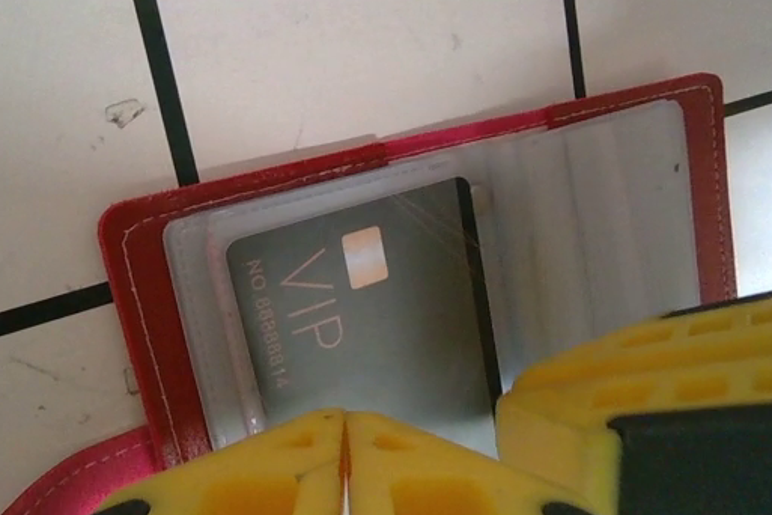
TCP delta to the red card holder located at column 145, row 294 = left 3 centimeters / up 2 centimeters / forward 2 centimeters
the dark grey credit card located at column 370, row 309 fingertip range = 3 centimeters
